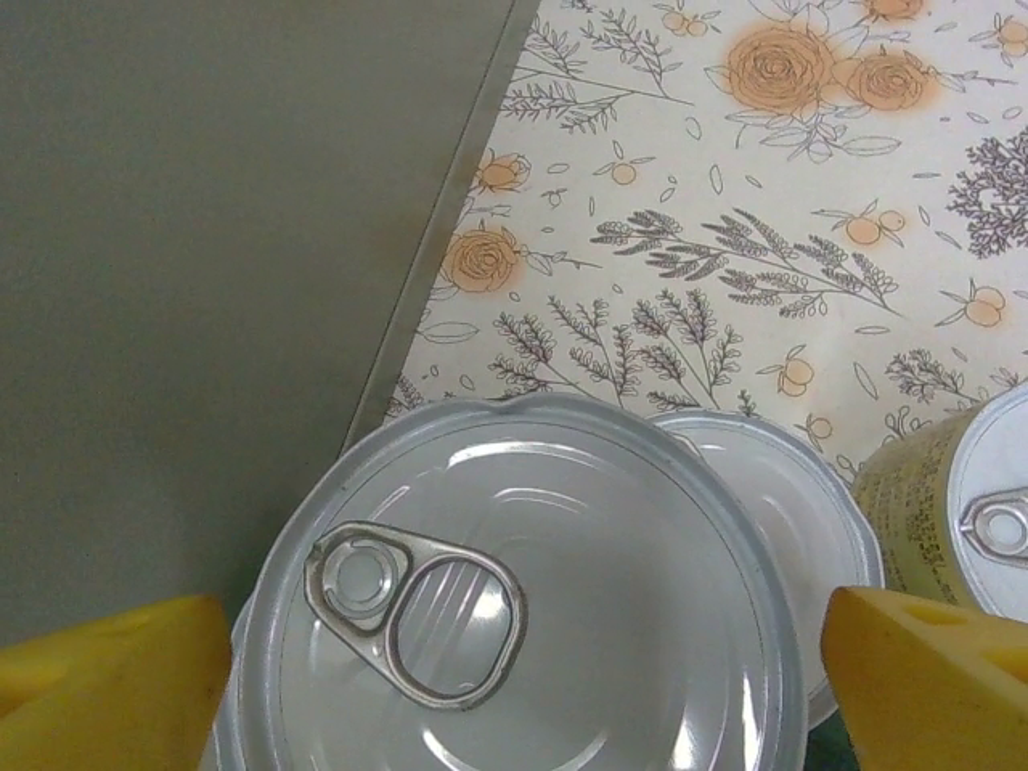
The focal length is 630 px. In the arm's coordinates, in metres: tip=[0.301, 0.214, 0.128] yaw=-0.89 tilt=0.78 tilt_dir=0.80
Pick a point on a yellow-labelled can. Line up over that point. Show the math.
Yellow-labelled can: at (948, 498)
Going straight down, the gripper lands at: (526, 624)
Gap right in the picture: about 0.091 m
Gap up in the picture: about 0.023 m
Picture right, in the arm's axes = (cos(yaw), sin(yaw)) = (cos(-0.89), sin(-0.89)) = (0.629, -0.777)
Picture up, in the arm's axes = (-sin(yaw), cos(yaw)) = (0.777, 0.629)
Move = gap right * picture right + gap up * picture up = 0.091 * (0.629, -0.777) + 0.023 * (0.777, 0.629) = (0.075, -0.056) m
New position = tip + move = (0.301, 0.214) + (0.075, -0.056) = (0.376, 0.158) m
Length of the move = sqrt(0.075^2 + (-0.056)^2) = 0.094 m
Lined up before moving (within 0.02 m)? 0.094 >= 0.02, so no
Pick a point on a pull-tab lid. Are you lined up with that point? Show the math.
Pull-tab lid: at (514, 595)
Going straight down, the gripper lands at: (526, 624)
Gap right in the picture: about -0.001 m
Gap up in the picture: about 0.003 m
Picture right, in the arm's axes = (cos(yaw), sin(yaw)) = (cos(-0.89), sin(-0.89)) = (0.629, -0.777)
Picture up, in the arm's axes = (-sin(yaw), cos(yaw)) = (0.777, 0.629)
Move = gap right * picture right + gap up * picture up = -0.001 * (0.629, -0.777) + 0.003 * (0.777, 0.629) = (0.002, 0.003) m
New position = tip + move = (0.301, 0.214) + (0.002, 0.003) = (0.303, 0.217) m
Length of the move = sqrt(0.002^2 + 0.003^2) = 0.004 m
Lined up (within 0.02 m)? 0.004 < 0.02, so yes
